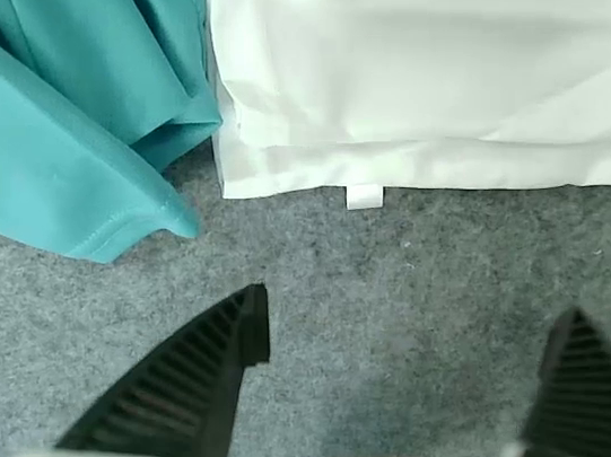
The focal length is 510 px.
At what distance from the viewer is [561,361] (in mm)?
102

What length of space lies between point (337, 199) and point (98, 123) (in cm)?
9.4

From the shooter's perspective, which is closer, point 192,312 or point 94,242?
point 94,242

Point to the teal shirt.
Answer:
(64, 115)

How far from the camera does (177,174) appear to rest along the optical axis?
0.633 feet

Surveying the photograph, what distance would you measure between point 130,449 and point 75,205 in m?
0.094

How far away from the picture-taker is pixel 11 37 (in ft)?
0.401

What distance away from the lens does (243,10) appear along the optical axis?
16.0 cm

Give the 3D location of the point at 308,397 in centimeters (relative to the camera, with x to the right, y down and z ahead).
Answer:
(0.1, 7.6, 23.1)

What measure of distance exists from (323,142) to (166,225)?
5.9 cm

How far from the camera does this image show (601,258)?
8.29 inches

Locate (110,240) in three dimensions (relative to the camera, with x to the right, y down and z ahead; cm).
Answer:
(-6.9, 0.4, 17.9)

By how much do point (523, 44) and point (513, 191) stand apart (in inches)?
2.23

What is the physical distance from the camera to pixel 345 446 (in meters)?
0.240

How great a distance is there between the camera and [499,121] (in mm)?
176

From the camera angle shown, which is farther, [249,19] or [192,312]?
[192,312]

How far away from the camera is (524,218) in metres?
0.203

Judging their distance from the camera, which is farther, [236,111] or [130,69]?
[236,111]
